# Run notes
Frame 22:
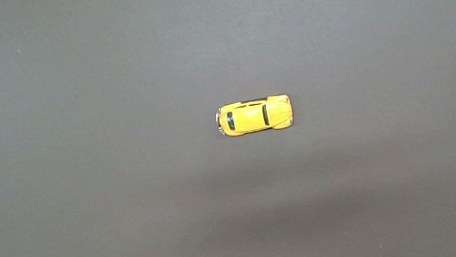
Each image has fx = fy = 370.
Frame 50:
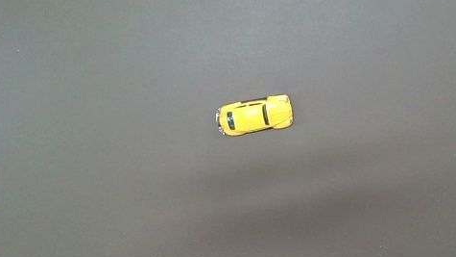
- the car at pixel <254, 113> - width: 4.3 centimetres.
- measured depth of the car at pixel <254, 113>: 51.9 centimetres.
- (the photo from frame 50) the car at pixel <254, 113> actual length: 10.8 centimetres.
